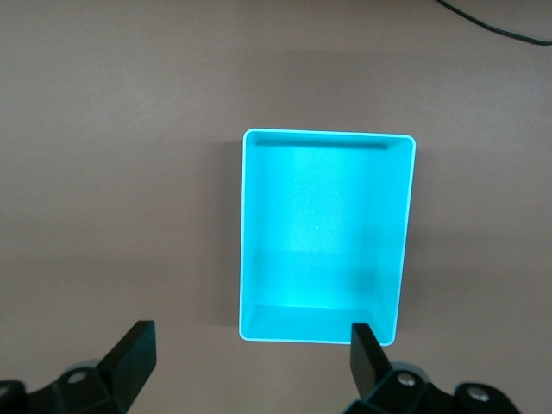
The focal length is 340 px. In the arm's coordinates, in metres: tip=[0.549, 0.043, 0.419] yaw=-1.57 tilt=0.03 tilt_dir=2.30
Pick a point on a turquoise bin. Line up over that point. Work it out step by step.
Turquoise bin: at (326, 194)
Spot straight below the gripper: (275, 209)
Gap right in the picture ≈ 0.087 m
Gap up in the picture ≈ 0.026 m
Picture right, in the arm's axes = (cos(yaw), sin(yaw)) = (cos(-1.57), sin(-1.57)) = (0.001, -1.000)
Picture up, in the arm's axes = (-sin(yaw), cos(yaw)) = (1.000, 0.001)
Move = gap right * picture right + gap up * picture up = 0.087 * (0.001, -1.000) + 0.026 * (1.000, 0.001) = (0.026, -0.087) m
Goal = tip + move = (0.549, 0.043) + (0.026, -0.087) = (0.575, -0.044) m
Length of the move = sqrt(0.026^2 + (-0.087)^2) = 0.091 m
Lined up already (within 0.02 m)? 0.091 >= 0.02, so no
